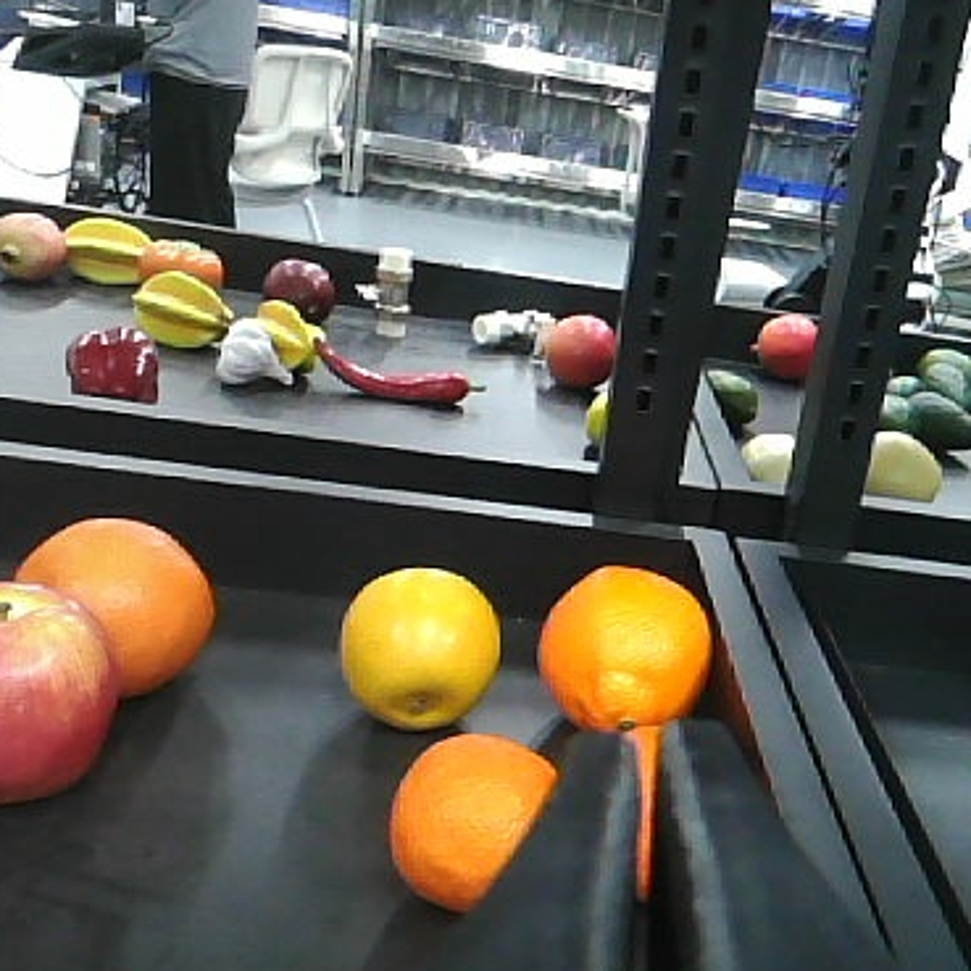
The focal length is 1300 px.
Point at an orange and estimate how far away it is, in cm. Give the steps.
Pixel: (127, 569)
Endpoints: (69, 528), (191, 662)
Span in pixels = √((191 − 69)² + (662 − 528)²) = 181 px
Physical span ≈ 9.0 cm
Distance = focal length × physical span / span in pixels = 1300 × 9.0 / 181 = 64.6 cm
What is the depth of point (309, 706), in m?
0.694
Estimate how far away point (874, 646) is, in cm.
85.7
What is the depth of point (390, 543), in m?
0.817
